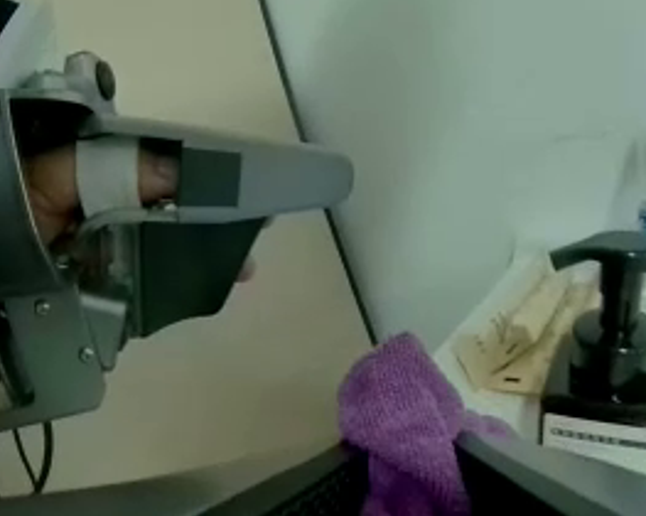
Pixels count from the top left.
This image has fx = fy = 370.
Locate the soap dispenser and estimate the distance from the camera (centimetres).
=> [615, 350], 12.6cm
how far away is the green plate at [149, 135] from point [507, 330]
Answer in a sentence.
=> I don't see a green plate.
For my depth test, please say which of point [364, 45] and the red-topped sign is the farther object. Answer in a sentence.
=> I can't spot any red-topped sign.
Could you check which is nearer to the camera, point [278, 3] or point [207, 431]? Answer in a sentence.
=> Out of point [278, 3] and point [207, 431], closest to the camera is point [207, 431].
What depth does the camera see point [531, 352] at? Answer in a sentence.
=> Point [531, 352] is at a depth of 23.2cm.
